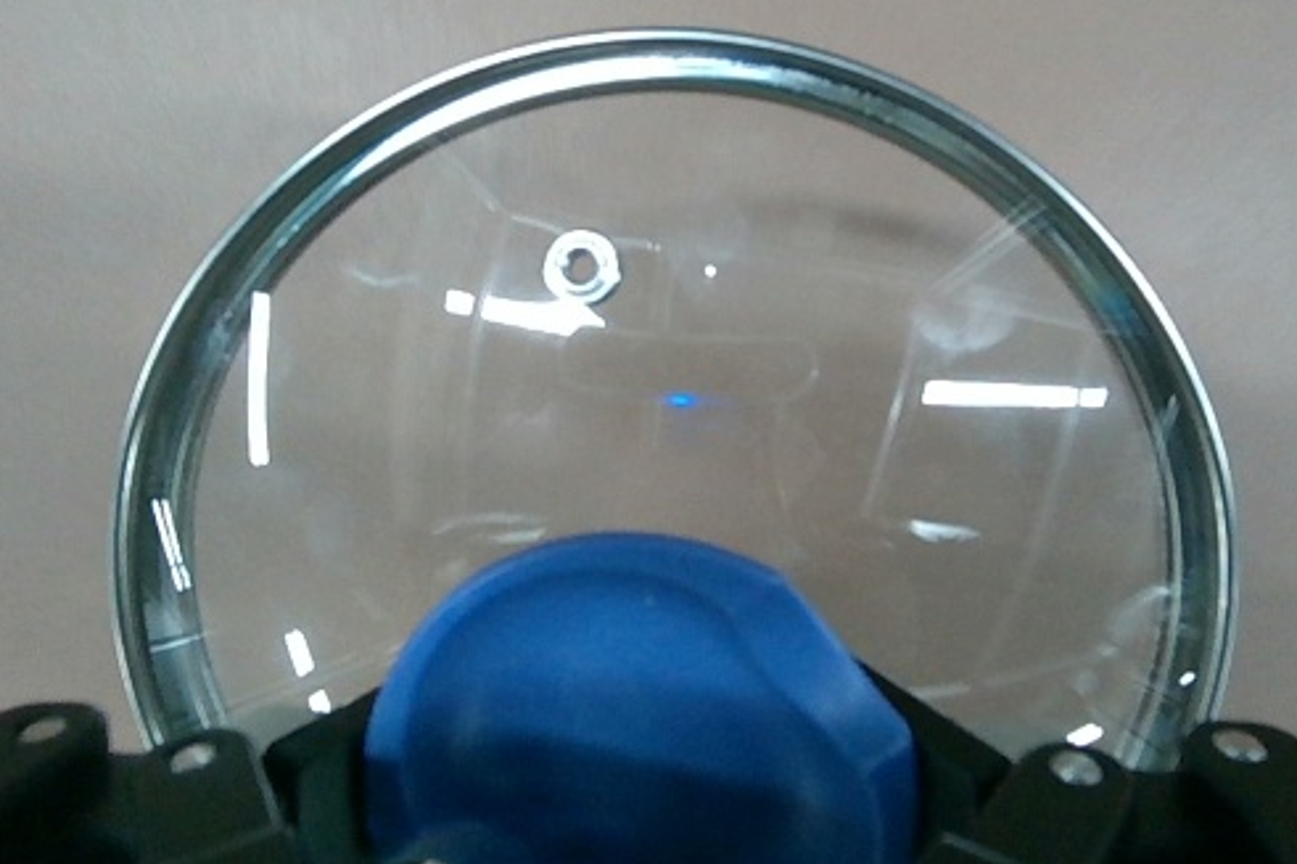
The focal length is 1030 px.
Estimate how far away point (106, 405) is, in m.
0.27
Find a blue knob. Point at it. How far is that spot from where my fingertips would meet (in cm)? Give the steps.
Where the fingertips would meet: at (665, 678), depth ~ 16.4 cm
Blue knob: at (624, 727), depth ~ 10.5 cm
Forward = object depth - fingertip depth = 10.5 - 16.4 = -5.9 cm
Right of the fingertips ~ 0.0 cm
Down from the fingertips ~ -1.7 cm
Distance = sqrt(forward**2 + right**2 + down**2) = sqrt((-5.9)**2 + 0.0**2 + (-1.7)**2) = 6.1 cm
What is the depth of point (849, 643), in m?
0.27
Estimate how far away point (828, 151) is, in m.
0.27
